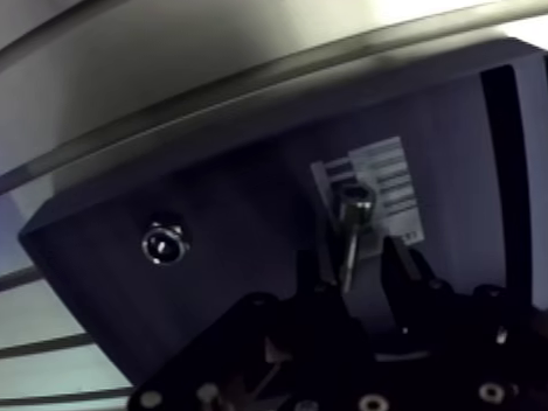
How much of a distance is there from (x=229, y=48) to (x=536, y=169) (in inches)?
4.75

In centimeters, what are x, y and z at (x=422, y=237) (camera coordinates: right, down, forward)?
(6.3, 1.4, 18.4)

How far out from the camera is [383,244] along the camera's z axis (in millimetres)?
174

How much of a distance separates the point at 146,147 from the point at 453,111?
4.75 inches

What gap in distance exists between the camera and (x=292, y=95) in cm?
16.4

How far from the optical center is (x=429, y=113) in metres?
0.158

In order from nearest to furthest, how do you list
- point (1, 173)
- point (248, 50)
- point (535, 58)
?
point (535, 58)
point (248, 50)
point (1, 173)

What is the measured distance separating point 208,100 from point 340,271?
0.087 metres

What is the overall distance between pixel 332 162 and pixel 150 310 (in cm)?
11.1

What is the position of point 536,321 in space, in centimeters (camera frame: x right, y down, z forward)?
(7.7, 3.4, 11.2)

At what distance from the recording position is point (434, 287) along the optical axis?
0.437 feet

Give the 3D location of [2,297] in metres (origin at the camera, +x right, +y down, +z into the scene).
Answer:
(-0.156, 0.052, 0.220)

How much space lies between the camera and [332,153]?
6.56 inches

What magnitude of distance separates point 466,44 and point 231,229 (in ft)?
0.390

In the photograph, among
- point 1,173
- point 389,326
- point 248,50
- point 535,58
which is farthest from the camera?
point 389,326

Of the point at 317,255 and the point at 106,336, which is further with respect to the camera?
the point at 106,336

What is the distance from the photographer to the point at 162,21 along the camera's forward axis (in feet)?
0.490

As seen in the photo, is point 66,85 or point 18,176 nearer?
point 66,85

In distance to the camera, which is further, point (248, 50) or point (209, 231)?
point (209, 231)

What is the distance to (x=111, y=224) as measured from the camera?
0.604ft

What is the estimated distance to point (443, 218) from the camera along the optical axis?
180 millimetres

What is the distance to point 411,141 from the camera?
0.536 ft

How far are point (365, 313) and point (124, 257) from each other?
0.374ft
